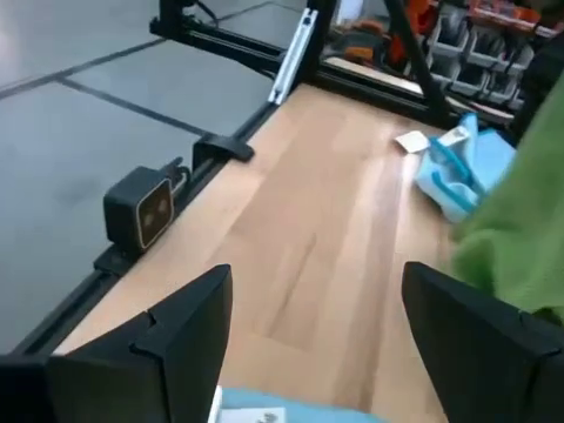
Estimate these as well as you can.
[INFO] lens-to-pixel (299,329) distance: 261 millimeters
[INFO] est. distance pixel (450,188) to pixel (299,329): 245 millimeters
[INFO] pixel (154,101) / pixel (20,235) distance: 1143 millimeters
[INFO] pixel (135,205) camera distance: 249 millimeters
